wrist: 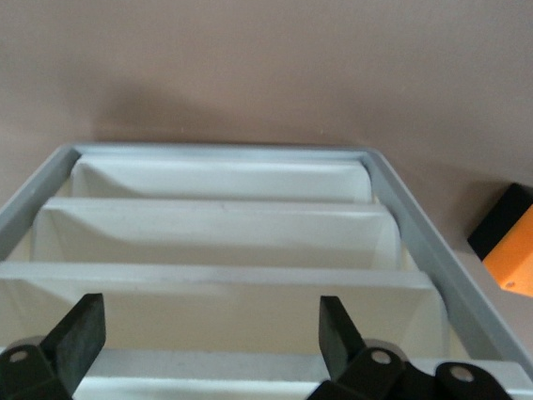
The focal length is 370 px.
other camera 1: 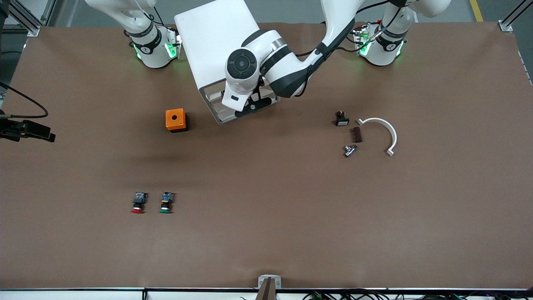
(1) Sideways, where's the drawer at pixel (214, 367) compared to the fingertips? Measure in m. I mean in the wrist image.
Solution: right: 0.002
